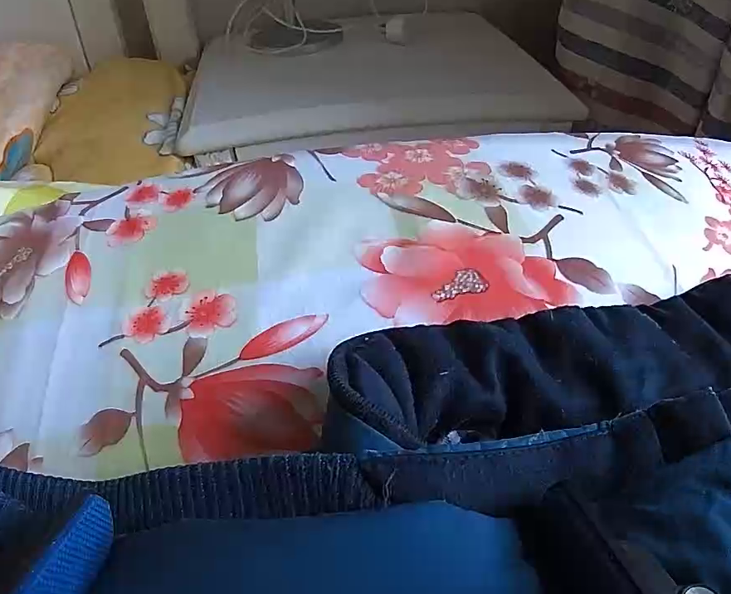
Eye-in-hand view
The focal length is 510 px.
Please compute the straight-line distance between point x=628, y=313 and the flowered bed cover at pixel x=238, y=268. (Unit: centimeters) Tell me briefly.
The distance of point x=628, y=313 from the flowered bed cover at pixel x=238, y=268 is about 15.0cm.

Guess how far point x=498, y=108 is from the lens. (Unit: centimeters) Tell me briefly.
The distance from the camera to point x=498, y=108 is 62.1cm.

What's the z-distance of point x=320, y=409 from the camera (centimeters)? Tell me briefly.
From the lens, point x=320, y=409 is about 16.1cm away.

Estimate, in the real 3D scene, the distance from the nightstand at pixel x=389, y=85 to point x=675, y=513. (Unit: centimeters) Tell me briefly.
The distance separating the nightstand at pixel x=389, y=85 and point x=675, y=513 is roughly 63.8cm.

